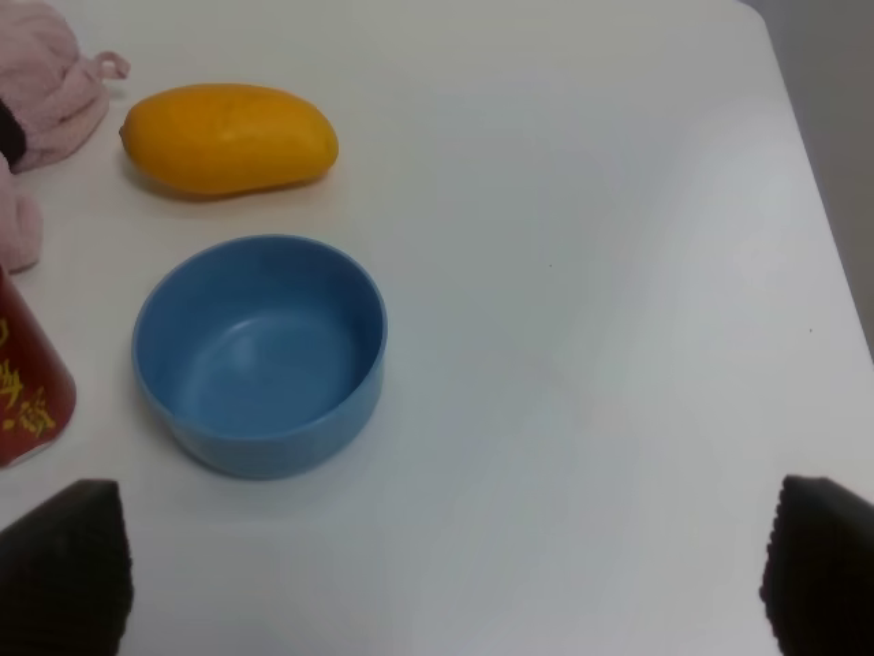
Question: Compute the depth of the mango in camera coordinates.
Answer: About 46.3 cm

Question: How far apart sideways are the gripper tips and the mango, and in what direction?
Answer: 11.9 cm left

